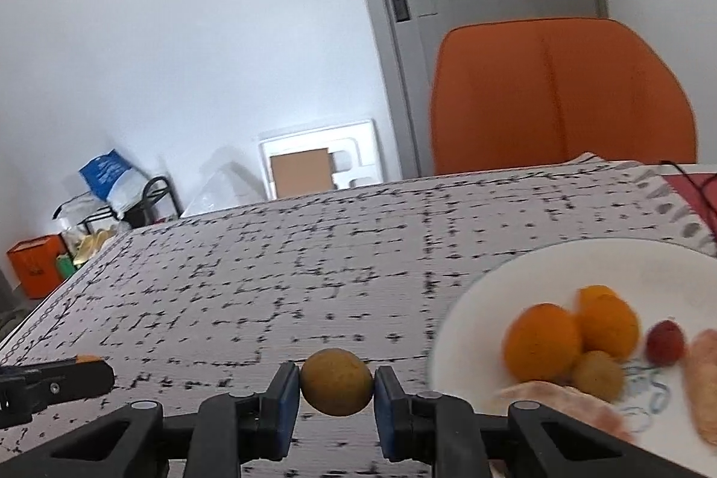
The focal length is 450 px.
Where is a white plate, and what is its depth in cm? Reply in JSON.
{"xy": [666, 280], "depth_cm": 22.1}
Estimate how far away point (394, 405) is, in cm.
10.0
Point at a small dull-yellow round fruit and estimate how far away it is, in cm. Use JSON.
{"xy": [334, 379], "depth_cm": 12.3}
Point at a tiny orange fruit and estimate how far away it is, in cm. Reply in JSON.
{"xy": [543, 341], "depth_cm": 19.7}
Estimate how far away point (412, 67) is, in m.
1.519
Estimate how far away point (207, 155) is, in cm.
184.3
